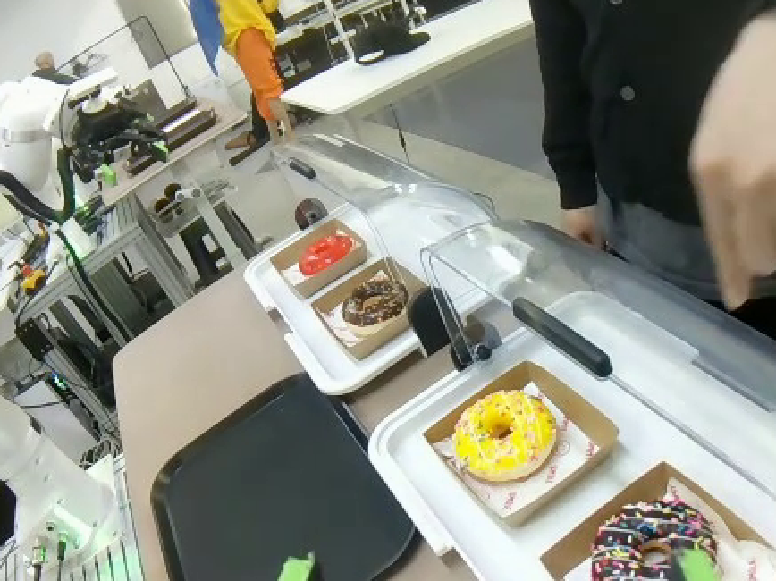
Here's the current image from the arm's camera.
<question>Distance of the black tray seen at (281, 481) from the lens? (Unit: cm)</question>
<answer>~67.3 cm.</answer>
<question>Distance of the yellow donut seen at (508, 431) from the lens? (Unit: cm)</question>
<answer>~58.3 cm.</answer>
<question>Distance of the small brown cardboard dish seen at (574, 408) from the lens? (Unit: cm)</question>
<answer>~58.0 cm.</answer>
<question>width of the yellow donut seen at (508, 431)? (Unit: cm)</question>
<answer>~9.1 cm.</answer>
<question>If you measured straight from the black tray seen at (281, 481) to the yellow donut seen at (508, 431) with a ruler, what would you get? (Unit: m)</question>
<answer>~0.264 m.</answer>
